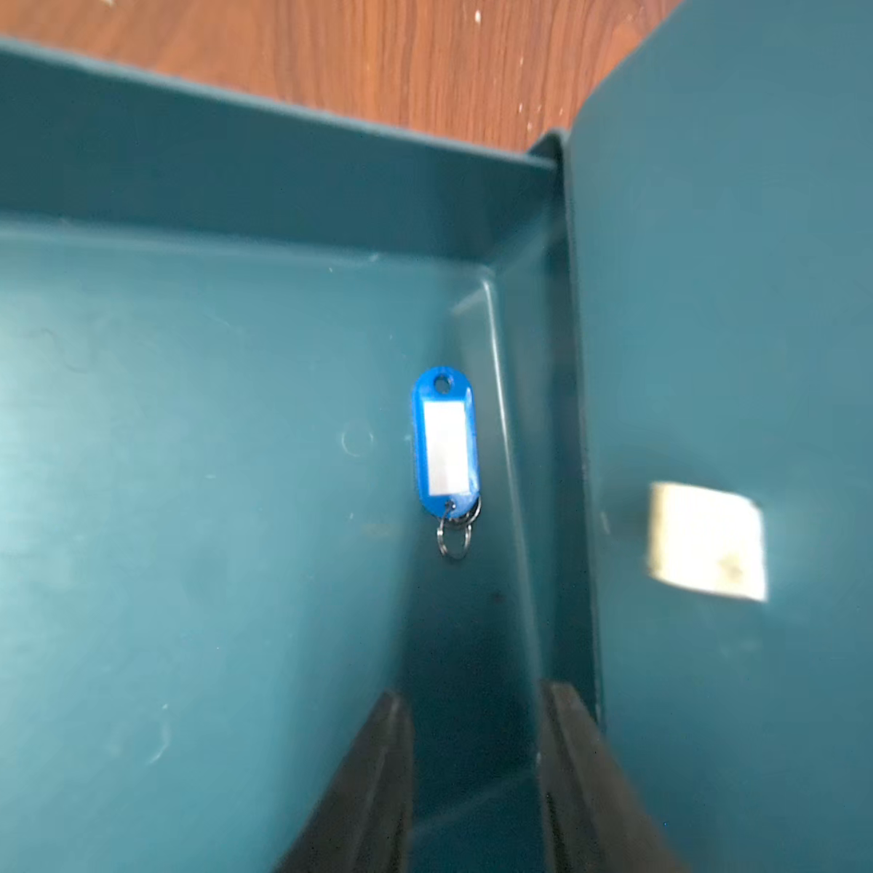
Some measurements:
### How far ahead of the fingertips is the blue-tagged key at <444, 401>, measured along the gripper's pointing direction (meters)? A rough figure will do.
Around 0.11 meters.

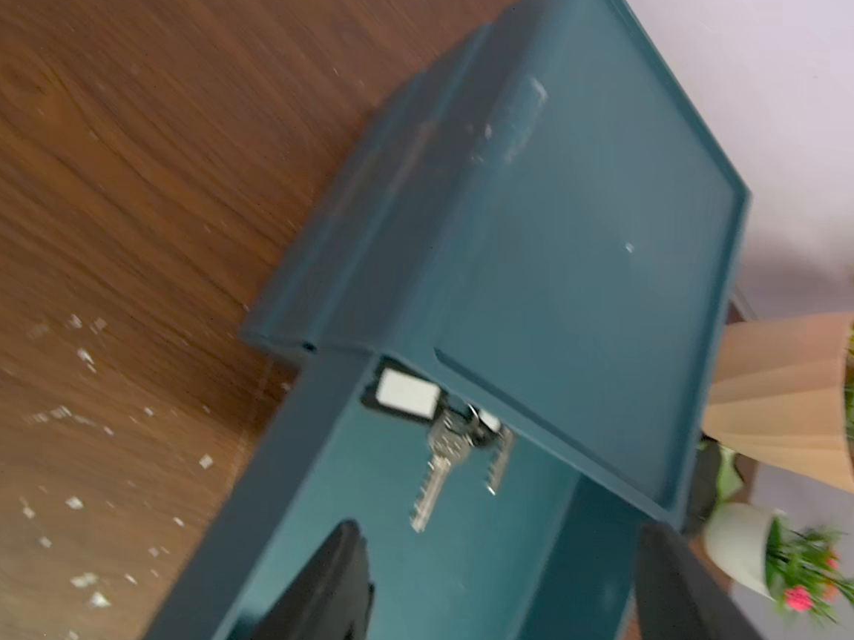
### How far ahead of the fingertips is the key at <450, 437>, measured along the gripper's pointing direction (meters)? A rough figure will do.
Around 0.12 meters.

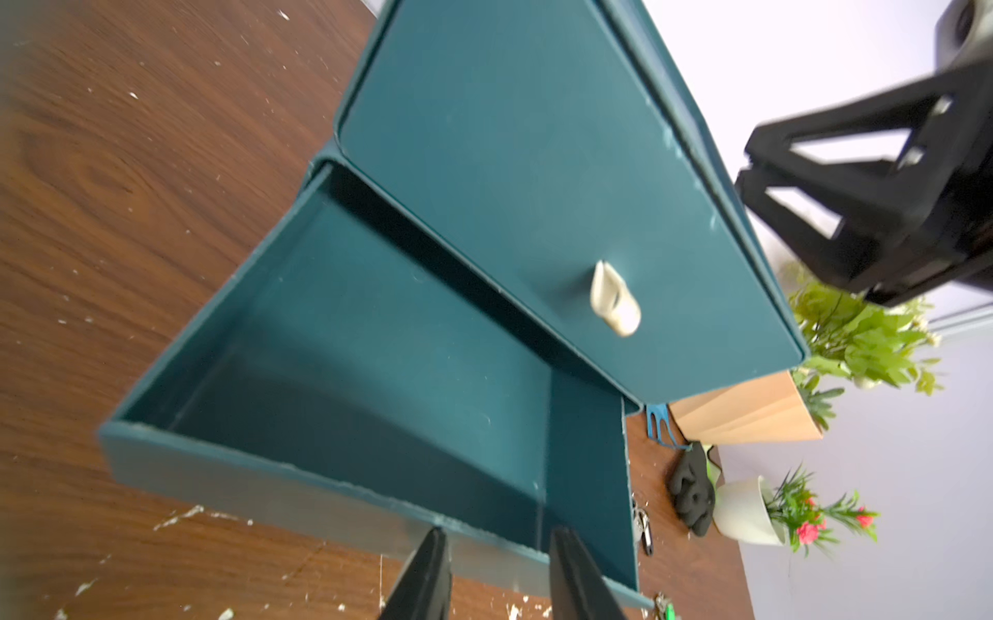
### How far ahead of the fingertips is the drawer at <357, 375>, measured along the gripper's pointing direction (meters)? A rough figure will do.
Around 0.06 meters.

